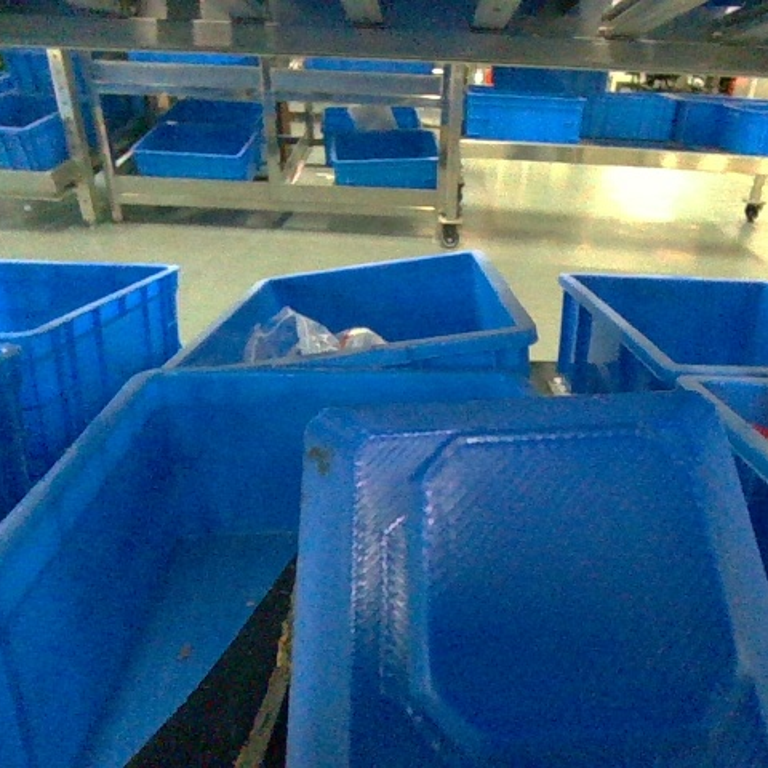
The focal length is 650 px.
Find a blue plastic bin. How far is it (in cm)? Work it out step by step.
Pixel: (535, 584)
Opposite edges: (296, 580), (763, 579)
Apparent size = sqrt((763 - 296)**2 + (580 - 579)**2) = 467 px
Real size ~ 4.7 cm
Distance from the camera = focal length * real size / apparent size = 650 * 4.7 / 467 = 6.5 cm
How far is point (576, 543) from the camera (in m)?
0.066
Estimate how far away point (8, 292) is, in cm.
96.6
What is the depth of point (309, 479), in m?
0.066
